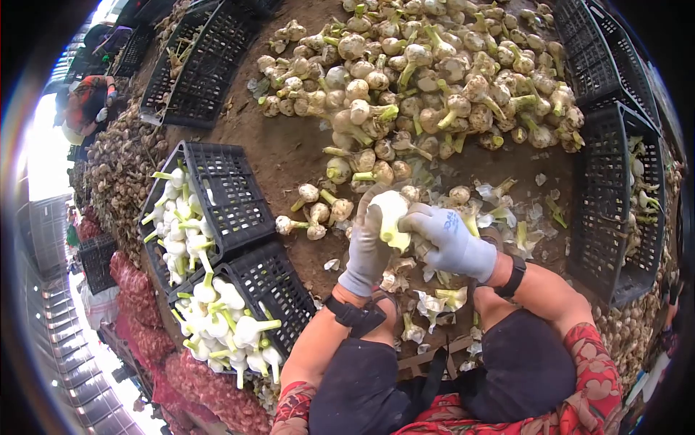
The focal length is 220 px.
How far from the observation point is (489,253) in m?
0.267

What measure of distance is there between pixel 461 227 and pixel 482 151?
290mm

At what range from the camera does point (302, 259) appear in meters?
0.620

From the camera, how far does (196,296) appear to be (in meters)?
0.408

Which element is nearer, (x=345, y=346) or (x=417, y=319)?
(x=345, y=346)

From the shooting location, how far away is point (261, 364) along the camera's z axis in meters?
0.433

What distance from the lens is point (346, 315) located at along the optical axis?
32.6 cm

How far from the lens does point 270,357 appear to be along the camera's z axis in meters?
0.428

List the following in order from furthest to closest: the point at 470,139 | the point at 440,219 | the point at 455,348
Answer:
the point at 455,348 > the point at 470,139 > the point at 440,219

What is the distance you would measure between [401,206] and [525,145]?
0.402m

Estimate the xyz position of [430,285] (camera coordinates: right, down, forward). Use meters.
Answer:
(0.187, 0.135, 0.532)

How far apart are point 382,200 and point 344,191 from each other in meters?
0.235

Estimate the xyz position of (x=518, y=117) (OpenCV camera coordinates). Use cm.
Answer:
(37.6, -26.3, 36.2)

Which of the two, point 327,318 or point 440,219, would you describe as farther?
point 327,318

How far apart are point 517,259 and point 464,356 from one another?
0.464 meters

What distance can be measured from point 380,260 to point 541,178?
0.471 m

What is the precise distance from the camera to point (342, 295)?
333 millimetres

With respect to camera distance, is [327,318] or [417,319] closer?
[327,318]

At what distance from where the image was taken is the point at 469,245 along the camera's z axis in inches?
10.44

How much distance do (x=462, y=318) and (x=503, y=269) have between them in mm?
350

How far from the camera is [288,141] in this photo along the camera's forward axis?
0.553 meters

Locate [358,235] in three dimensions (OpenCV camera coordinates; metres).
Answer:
(0.003, 0.006, 0.311)

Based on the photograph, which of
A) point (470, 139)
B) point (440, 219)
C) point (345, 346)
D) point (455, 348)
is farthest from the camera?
point (455, 348)
